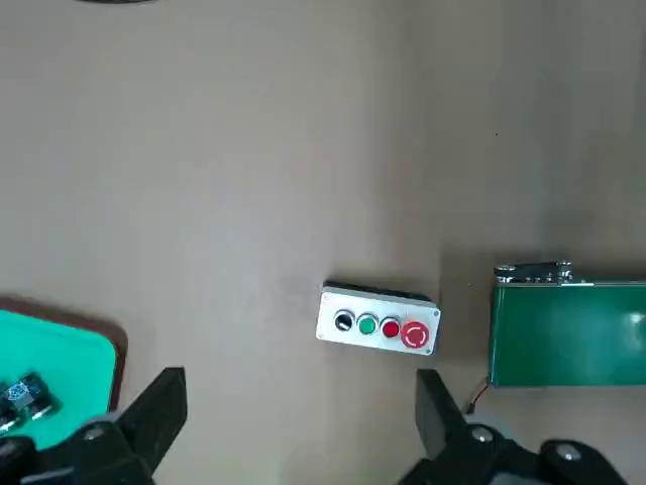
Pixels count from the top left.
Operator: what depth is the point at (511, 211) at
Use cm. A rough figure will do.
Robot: 59 cm
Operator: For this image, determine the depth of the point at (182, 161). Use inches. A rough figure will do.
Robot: 23 in
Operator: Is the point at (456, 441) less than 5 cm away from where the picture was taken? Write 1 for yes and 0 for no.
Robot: 0
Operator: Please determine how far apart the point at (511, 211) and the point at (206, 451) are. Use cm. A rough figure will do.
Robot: 64 cm
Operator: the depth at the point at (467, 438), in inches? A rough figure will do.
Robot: 4 in
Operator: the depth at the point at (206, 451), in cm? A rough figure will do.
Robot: 67 cm
